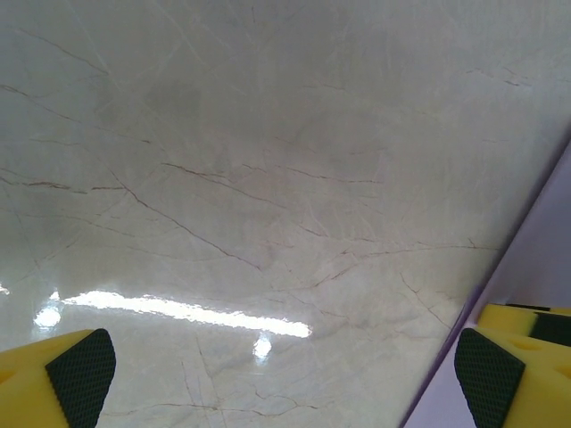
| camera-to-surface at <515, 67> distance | 15.8 centimetres |
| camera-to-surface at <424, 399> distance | 19.8 centimetres |
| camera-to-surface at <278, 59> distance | 12.4 centimetres |
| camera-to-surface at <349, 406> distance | 18.0 centimetres |
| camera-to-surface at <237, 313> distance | 14.5 centimetres |
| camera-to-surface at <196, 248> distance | 13.2 centimetres |
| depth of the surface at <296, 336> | 15.7 centimetres |
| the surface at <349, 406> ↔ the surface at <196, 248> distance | 11.9 centimetres |
